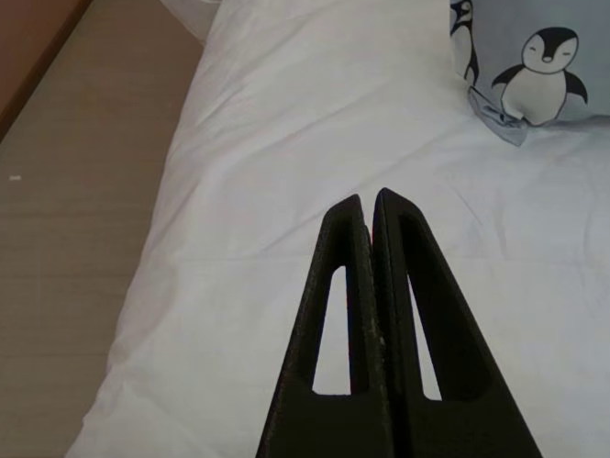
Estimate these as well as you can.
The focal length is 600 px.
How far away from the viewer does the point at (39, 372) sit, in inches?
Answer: 43.1
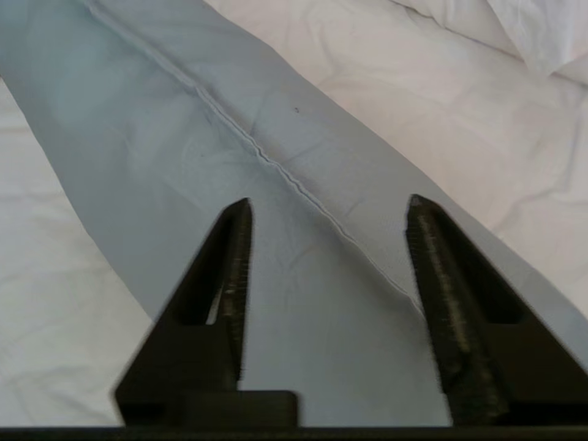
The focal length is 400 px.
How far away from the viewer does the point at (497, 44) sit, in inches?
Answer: 25.4
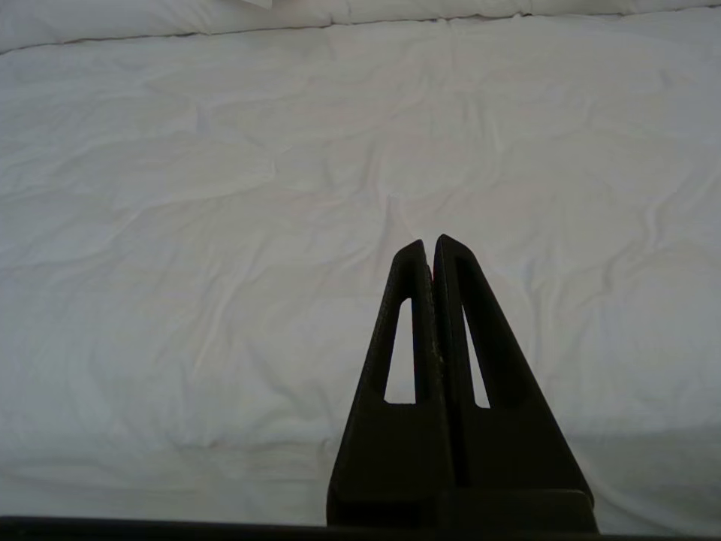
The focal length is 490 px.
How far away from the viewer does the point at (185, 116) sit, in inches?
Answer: 31.1
